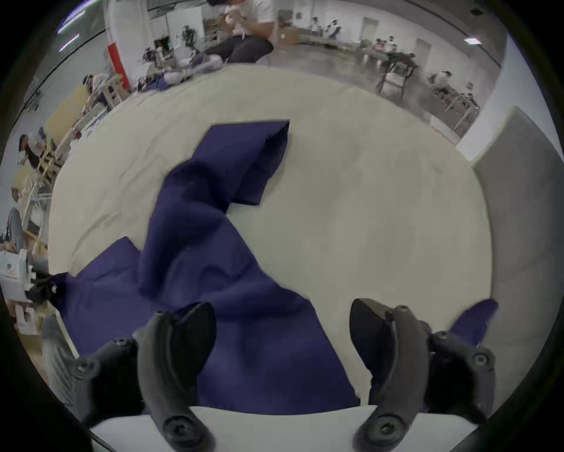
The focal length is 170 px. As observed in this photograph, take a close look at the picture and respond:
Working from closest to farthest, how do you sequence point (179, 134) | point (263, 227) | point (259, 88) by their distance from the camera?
point (263, 227) < point (179, 134) < point (259, 88)

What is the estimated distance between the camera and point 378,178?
241mm

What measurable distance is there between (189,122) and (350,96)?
0.462 metres

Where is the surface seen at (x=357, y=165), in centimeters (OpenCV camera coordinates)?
(12.5, -10.1, 25.0)

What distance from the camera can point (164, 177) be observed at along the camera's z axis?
0.231m

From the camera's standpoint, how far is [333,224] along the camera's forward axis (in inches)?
8.06

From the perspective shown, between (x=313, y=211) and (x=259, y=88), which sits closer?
(x=313, y=211)

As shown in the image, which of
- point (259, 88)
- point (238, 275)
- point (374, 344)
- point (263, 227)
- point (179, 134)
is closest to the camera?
point (374, 344)

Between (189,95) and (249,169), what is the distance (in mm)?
470

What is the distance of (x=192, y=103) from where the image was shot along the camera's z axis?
0.350 meters

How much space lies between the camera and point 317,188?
0.226 m

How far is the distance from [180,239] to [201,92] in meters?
0.523

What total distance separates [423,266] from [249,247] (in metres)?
0.247

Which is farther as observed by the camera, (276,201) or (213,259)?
(276,201)

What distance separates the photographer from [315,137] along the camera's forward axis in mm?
276

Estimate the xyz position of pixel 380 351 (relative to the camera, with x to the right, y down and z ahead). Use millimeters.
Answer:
(47, 59, 55)

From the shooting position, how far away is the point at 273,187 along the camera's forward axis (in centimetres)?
22.5

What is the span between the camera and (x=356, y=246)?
0.193m

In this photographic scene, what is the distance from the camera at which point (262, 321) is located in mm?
157

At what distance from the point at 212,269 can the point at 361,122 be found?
1.367 ft

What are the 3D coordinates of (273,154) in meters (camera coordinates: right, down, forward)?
(-0.013, -0.111, 0.245)

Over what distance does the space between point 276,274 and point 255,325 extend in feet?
0.197

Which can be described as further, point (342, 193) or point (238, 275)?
point (342, 193)
